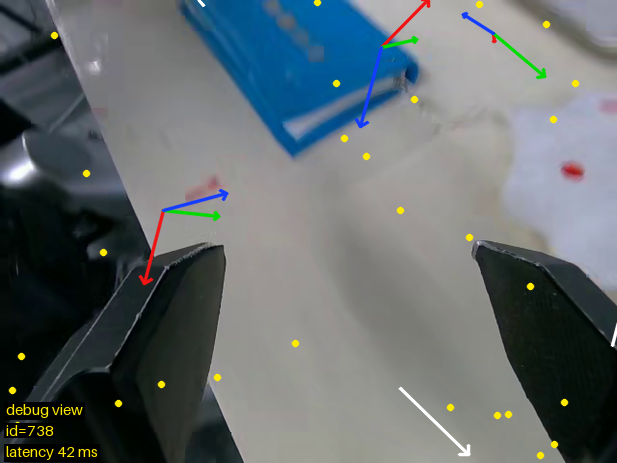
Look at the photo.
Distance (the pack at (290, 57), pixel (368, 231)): 105 mm
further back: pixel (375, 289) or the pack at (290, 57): the pack at (290, 57)
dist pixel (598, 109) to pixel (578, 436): 181 mm
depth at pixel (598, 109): 184 mm
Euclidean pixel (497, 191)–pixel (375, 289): 73 mm
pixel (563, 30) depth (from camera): 210 mm
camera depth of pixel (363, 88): 193 mm
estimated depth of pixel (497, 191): 174 mm
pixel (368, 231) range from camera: 177 mm
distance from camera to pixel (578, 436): 64 mm
